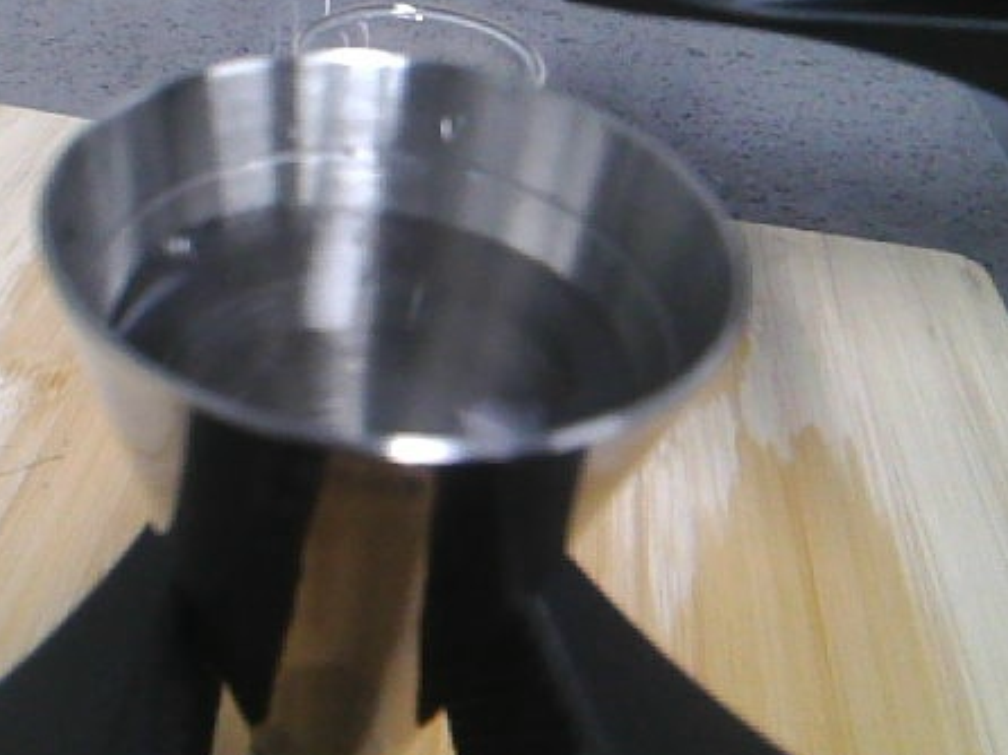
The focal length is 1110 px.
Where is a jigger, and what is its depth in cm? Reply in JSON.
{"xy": [385, 294], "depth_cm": 9.9}
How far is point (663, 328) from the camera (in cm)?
8.1
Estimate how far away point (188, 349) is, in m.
0.092
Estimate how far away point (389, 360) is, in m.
0.101
